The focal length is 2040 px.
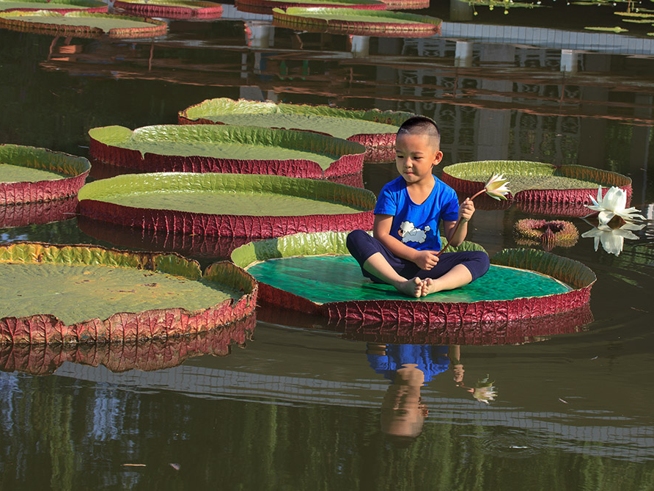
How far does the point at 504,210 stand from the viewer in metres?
12.1

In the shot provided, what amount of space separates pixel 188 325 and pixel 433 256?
118 centimetres

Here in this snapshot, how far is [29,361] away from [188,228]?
3.54 metres

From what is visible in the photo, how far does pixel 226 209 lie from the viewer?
10.8 metres

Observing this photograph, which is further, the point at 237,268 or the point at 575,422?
the point at 237,268

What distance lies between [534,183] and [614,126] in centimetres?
484

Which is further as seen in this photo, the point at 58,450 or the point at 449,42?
the point at 449,42

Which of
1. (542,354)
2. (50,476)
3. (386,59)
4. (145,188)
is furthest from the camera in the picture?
(386,59)

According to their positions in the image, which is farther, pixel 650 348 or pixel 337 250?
pixel 337 250

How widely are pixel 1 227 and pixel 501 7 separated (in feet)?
93.3

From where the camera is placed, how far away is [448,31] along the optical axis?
30.6m

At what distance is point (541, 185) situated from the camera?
1293 centimetres

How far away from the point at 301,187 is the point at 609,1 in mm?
32307

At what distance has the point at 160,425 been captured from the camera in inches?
229

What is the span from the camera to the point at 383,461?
553 cm

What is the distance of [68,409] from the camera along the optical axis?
5962mm

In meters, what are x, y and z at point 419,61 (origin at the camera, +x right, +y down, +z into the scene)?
(1.11, -2.20, 24.44)

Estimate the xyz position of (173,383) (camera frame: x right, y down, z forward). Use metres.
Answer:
(-0.49, 0.44, 6.47)

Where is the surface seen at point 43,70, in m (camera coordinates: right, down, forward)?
(-2.83, -1.74, 20.46)

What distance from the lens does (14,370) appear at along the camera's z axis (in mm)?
6493

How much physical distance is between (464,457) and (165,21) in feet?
80.1

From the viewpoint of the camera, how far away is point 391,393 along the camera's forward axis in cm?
645

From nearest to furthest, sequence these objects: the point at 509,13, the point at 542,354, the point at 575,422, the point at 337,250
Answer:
the point at 575,422 → the point at 542,354 → the point at 337,250 → the point at 509,13
